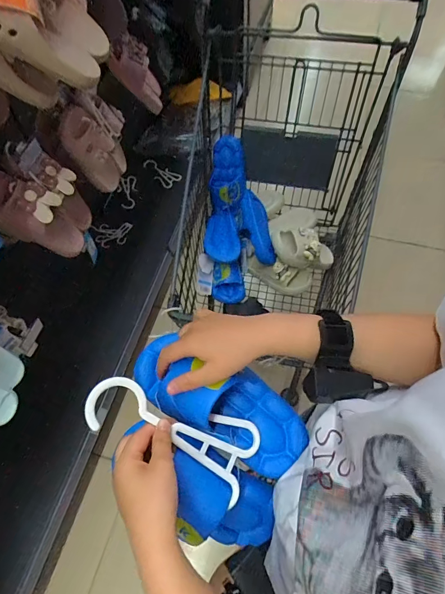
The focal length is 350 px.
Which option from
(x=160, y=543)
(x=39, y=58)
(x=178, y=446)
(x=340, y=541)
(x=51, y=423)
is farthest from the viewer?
(x=51, y=423)

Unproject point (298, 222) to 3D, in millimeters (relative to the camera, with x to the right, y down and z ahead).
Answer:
(247, -243, 1145)

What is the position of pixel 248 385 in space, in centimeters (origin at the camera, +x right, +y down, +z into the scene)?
(3.3, 11.0, 43.7)

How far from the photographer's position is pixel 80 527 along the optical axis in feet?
3.988

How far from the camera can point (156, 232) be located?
5.564ft

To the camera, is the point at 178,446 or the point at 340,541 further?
the point at 178,446

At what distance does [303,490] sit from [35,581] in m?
1.155

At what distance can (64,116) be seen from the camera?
2.883ft

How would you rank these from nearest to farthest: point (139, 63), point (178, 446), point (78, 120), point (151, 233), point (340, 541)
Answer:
point (340, 541)
point (178, 446)
point (78, 120)
point (139, 63)
point (151, 233)

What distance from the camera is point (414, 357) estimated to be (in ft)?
1.226

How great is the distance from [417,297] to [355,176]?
3.748 ft

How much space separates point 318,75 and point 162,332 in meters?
0.772

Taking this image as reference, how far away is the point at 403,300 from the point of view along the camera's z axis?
78.08 inches

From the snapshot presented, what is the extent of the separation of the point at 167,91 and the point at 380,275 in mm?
1368

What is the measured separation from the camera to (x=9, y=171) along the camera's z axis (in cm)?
76.8

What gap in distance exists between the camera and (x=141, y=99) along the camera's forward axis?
1.158 meters

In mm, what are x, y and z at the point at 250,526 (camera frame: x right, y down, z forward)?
(35, 289, 442)

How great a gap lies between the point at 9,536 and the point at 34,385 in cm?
43.3

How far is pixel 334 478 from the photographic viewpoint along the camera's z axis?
1.024 feet

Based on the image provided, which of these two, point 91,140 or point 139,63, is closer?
point 91,140

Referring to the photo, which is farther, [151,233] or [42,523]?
[151,233]

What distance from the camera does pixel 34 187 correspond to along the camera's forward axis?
798 mm

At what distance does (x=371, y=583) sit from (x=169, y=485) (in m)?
0.184
